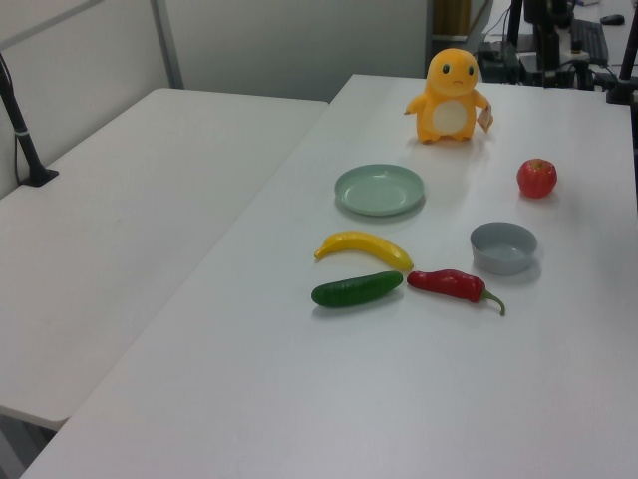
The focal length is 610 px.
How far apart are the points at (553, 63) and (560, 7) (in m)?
0.095
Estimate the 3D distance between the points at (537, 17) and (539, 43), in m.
0.050
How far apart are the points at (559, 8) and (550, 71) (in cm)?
10.7
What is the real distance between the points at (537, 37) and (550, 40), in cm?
5.1
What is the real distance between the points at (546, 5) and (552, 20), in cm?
3.0
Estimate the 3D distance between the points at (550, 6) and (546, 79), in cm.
12.7
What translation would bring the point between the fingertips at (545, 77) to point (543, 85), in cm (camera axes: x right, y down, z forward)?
-1.9, 2.6, -4.0
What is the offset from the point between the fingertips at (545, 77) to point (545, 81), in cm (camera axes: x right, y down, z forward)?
-1.9, 2.1, -5.1
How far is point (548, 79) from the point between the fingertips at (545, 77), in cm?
6.0
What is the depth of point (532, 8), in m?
1.081
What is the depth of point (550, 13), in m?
1.072
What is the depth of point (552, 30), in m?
1.088
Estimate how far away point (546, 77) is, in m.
1.120
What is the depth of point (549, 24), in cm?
108.3
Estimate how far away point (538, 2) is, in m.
1.067
